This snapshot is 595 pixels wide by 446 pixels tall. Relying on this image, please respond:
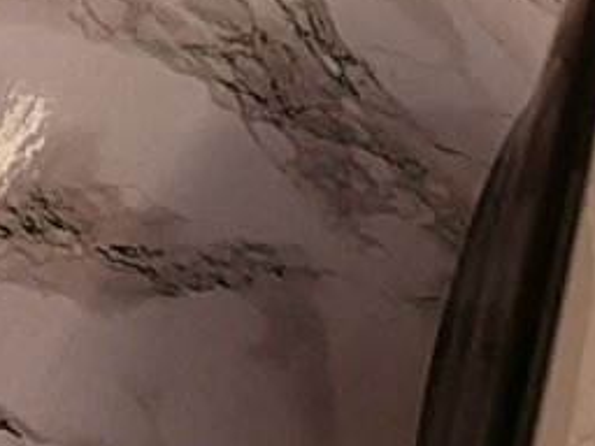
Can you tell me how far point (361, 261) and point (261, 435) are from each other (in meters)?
0.05

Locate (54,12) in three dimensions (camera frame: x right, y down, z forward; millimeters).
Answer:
(-58, -48, 178)

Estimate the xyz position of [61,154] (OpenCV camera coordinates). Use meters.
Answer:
(-0.053, -0.015, 0.176)

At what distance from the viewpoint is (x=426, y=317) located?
218mm

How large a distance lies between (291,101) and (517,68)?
8.6cm

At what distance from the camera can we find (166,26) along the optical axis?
19.1cm

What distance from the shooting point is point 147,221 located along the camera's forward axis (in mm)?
184

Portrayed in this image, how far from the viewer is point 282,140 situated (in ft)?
0.67

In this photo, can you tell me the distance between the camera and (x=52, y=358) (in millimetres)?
169

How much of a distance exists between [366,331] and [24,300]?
3.45 inches

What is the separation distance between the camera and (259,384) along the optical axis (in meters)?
0.19

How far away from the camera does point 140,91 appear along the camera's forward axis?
18.7 centimetres

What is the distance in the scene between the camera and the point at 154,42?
0.623 ft

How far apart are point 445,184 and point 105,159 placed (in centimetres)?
9.8

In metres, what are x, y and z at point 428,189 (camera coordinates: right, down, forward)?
(0.037, -0.009, 0.224)

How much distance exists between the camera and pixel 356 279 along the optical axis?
20.9 cm
